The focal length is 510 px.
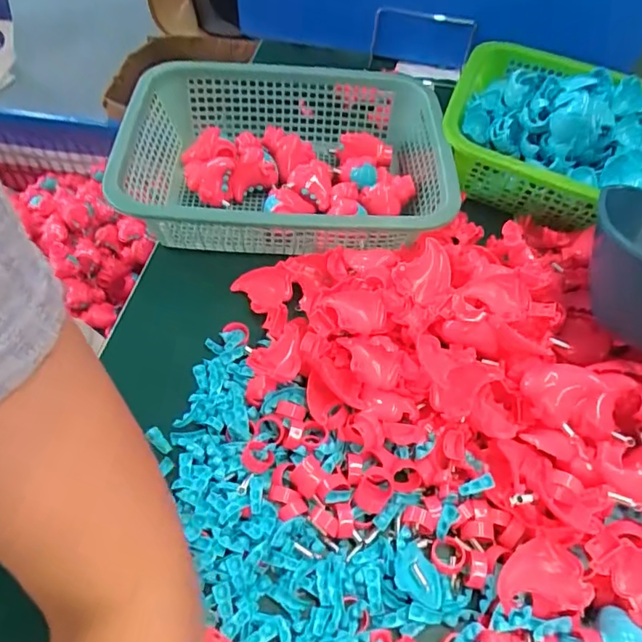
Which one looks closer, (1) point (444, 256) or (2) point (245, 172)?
(1) point (444, 256)

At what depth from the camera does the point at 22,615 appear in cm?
36.4

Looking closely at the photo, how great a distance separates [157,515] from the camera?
0.235m

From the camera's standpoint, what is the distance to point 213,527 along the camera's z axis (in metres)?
0.388

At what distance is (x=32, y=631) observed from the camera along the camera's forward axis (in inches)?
14.24

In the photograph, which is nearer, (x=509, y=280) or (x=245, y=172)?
(x=509, y=280)

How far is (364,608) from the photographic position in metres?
0.363

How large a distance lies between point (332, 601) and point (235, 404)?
17.4 cm

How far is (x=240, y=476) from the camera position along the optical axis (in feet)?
1.346

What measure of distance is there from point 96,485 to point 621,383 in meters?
0.403

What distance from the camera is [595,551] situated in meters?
0.365

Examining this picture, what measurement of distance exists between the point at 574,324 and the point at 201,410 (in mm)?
361

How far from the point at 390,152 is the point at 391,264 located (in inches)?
8.64

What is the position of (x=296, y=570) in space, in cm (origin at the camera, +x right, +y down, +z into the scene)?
(-1.8, 18.4, 37.5)

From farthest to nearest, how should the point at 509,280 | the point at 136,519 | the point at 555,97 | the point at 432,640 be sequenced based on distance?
1. the point at 555,97
2. the point at 509,280
3. the point at 432,640
4. the point at 136,519

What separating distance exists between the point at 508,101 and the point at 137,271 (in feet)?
2.362

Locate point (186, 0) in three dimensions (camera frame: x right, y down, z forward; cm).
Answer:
(-35.8, -85.3, 135.1)

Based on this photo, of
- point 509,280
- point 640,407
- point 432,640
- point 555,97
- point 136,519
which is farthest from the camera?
point 555,97

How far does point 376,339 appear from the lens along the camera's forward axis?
45.1cm

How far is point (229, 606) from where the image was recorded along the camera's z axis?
1.195ft

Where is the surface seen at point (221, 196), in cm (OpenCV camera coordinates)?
(-11.1, -13.9, 56.8)

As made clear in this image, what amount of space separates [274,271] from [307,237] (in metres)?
0.049

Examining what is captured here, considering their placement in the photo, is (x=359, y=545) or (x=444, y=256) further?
(x=444, y=256)
